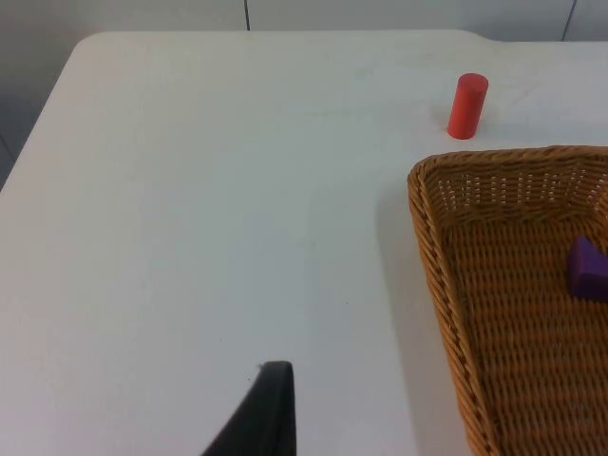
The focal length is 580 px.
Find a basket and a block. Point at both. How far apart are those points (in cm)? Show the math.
Basket: pixel (446, 275), depth ≈ 41.8 cm
Block: pixel (589, 269), depth ≈ 44.7 cm
Gap across the image ≈ 11.4 cm
Depth gap = 44.7 - 41.8 = 2.9 cm
Distance = sqrt(gap across the image^2 + depth gap^2) = sqrt(11.4^2 + 2.9^2) = 11.8 cm
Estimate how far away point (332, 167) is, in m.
0.586
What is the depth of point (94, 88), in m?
0.679
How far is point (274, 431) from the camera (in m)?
0.122
